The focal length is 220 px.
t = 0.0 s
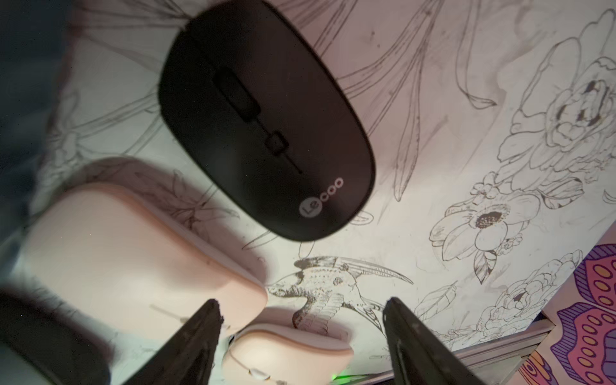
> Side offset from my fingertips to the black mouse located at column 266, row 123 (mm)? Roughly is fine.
13 left
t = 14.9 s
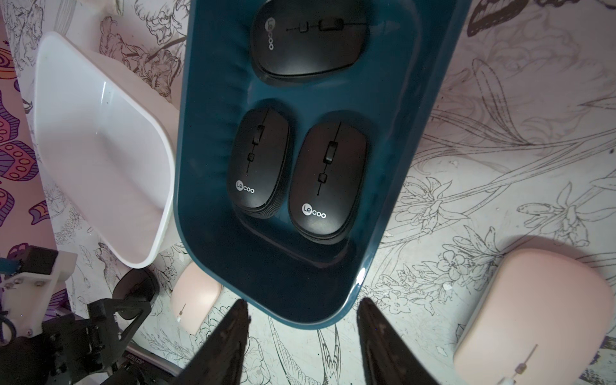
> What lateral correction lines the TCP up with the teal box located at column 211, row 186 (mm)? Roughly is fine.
91 left
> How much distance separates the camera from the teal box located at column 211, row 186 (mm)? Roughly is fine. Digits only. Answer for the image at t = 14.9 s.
211
